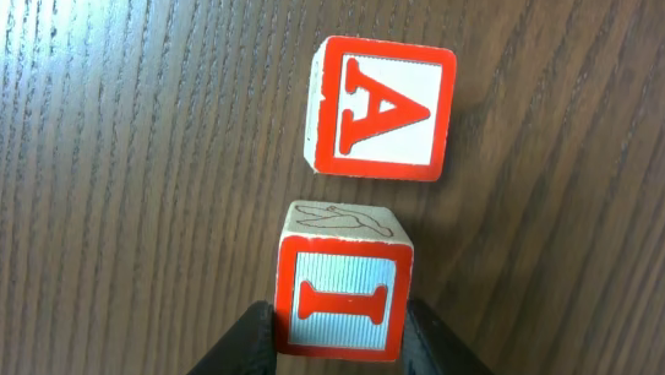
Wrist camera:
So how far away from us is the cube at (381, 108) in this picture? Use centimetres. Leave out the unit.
8.7
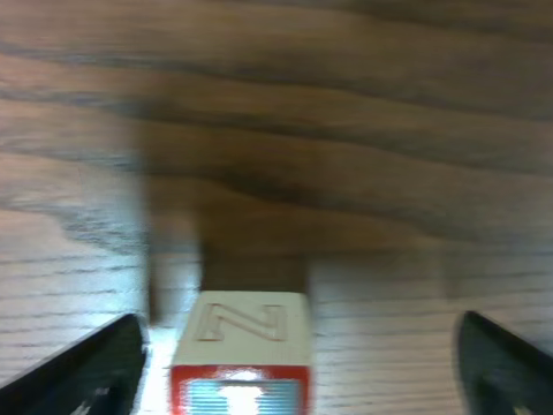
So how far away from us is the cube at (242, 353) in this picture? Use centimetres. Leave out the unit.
7.7
